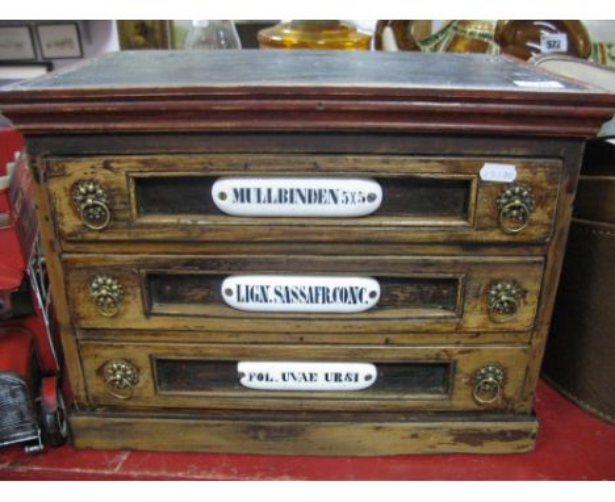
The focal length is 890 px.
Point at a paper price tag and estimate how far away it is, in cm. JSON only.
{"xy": [539, 84], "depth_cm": 71.8}
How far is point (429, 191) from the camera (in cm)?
73.8
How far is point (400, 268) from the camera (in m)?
0.754
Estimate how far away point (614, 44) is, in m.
1.095
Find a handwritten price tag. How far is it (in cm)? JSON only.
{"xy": [498, 172], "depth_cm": 71.9}
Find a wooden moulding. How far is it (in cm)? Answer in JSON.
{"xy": [304, 436], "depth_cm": 81.7}
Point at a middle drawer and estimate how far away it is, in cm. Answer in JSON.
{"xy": [304, 295], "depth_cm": 76.0}
